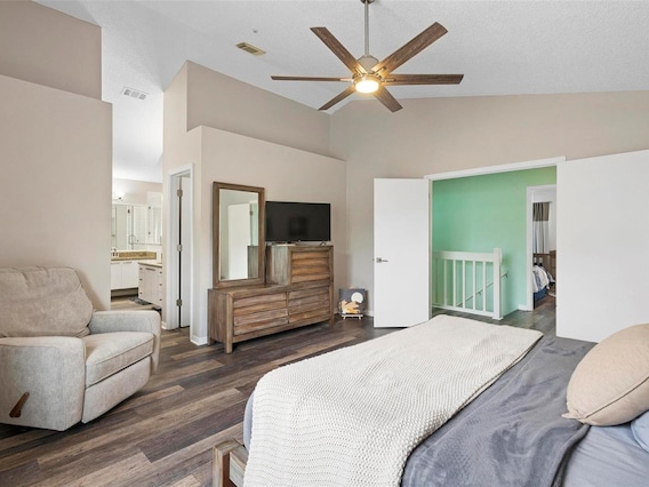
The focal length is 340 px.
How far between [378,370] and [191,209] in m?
3.32

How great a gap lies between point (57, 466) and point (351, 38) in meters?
3.89

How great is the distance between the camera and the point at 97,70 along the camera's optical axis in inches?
136

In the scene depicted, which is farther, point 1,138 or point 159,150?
point 159,150

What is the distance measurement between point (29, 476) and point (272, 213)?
3222 millimetres

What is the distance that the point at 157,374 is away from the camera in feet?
10.1

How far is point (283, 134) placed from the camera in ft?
16.7

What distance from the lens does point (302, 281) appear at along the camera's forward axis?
171 inches

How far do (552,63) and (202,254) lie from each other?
3964 millimetres

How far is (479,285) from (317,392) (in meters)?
4.87

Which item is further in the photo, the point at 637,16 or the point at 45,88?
the point at 45,88

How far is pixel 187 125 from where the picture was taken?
410 centimetres

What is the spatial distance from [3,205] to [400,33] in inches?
142

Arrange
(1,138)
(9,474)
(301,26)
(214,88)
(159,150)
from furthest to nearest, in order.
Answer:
(159,150), (214,88), (301,26), (1,138), (9,474)

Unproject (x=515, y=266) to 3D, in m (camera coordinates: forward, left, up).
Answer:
(5.35, -3.09, -0.38)

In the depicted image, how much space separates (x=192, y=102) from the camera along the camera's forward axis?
4.14 m

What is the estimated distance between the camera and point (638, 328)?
124cm

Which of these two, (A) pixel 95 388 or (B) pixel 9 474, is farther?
(A) pixel 95 388

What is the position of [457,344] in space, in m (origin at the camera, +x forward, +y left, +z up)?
(1.84, -0.74, -0.56)

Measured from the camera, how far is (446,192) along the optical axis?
235 inches

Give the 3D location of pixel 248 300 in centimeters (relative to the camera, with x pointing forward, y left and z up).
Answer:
(379, 84, -63)

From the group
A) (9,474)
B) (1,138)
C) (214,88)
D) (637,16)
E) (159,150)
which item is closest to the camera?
(9,474)

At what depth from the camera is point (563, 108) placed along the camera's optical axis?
11.5 ft
